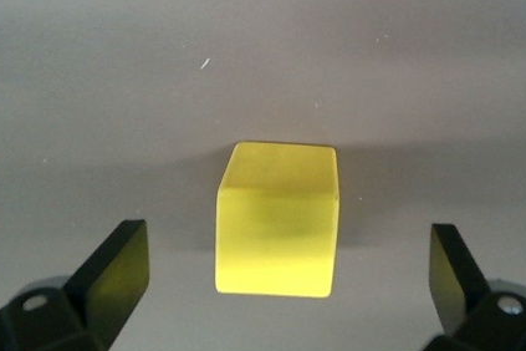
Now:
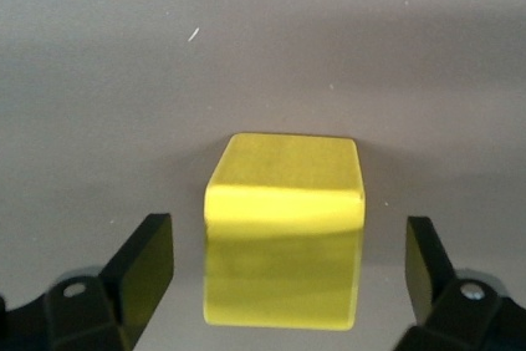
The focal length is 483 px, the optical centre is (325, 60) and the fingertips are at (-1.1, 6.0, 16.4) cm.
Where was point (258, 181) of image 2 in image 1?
[257, 184]
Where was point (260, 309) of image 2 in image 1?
[258, 281]
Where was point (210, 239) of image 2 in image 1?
[221, 228]
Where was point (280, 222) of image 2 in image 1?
[273, 215]
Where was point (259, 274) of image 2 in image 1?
[257, 254]
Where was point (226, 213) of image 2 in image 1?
[233, 209]
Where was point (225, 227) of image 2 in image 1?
[232, 219]
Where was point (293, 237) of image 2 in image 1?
[283, 227]
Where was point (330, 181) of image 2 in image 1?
[312, 184]
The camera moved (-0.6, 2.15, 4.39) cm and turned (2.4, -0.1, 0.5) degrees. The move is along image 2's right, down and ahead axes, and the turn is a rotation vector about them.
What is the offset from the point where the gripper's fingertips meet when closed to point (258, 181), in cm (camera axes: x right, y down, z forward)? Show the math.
Same point in image 1: (257, 184)
Lens distortion: small
With the camera's turn undone = (257, 184) rotated by (-2.4, 0.1, -0.5) degrees = (258, 206)
Disparity in y = 206 - 181 = 25 px
Pixels from centre = 206 - 60 = 146 px
Depth = (focal length * move down - pixels from centre * move ahead) / disparity = (483 * 2.15 - 146 * 4.39) / 25 = (1038.45 - 640.94) / 25 = 397.51 / 25 = 15.9 cm
Right of the camera = (x - centre x) * depth / focal length = (258 - 325) * 15.9 / 483 = -2.2 cm
Down from the camera = (y - centre y) * depth / focal length = (181 - 60) * 15.9 / 483 = 4.0 cm
Offset = (right, down, depth) - fingertips = (-2.2, 4.0, 15.9) - (-1.1, 6.0, 16.4) = (-1.1, -2.0, -0.5) cm
Between the fingers? no
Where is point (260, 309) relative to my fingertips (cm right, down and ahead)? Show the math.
Same point in image 1: (258, 281)
Lens distortion: small
With the camera's turn undone = (258, 281) rotated by (-2.4, 0.1, -0.5) degrees = (260, 306)
Disparity in y = 306 - 309 = -3 px, too small to triangulate
Estimated depth ~ 15.6 cm
Right of the camera = (x - centre x) * depth / focal length = (260 - 325) * 15.6 / 483 = -2.1 cm
Down from the camera = (y - centre y) * depth / focal length = (309 - 60) * 15.6 / 483 = 8.0 cm
Offset = (right, down, depth) - fingertips = (-2.1, 8.0, 15.6) - (-1.1, 6.0, 16.4) = (-1.0, 2.0, -0.8) cm
Between the fingers? no
